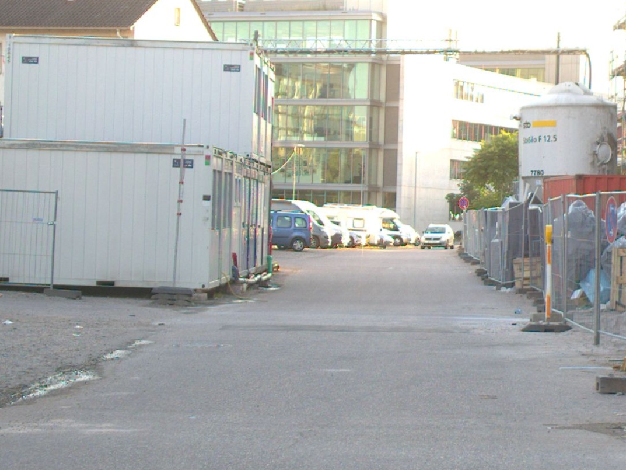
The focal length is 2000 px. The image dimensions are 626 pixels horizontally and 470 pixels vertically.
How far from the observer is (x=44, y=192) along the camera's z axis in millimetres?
39199

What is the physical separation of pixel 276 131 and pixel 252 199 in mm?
6716

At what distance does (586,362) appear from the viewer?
2267 cm

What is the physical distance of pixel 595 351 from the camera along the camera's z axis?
25.1 meters

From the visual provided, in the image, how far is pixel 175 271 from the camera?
39.1m

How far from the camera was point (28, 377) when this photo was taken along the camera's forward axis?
1977 centimetres

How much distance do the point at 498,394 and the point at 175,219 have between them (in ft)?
69.3

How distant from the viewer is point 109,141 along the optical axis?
3991cm

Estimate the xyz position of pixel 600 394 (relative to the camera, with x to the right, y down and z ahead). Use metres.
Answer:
(2.69, 1.48, 18.61)

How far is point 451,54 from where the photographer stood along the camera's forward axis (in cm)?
5694

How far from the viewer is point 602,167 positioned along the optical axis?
50.3 meters

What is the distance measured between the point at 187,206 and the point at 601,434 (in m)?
24.6

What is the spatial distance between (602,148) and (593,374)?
29896mm

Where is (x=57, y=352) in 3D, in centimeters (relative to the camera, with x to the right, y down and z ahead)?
(-290, 133, 2288)

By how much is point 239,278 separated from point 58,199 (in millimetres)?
4684

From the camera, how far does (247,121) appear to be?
160 ft

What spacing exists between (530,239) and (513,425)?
33.8m

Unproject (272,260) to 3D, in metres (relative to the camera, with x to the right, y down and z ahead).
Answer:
(-1.04, 0.65, 51.07)
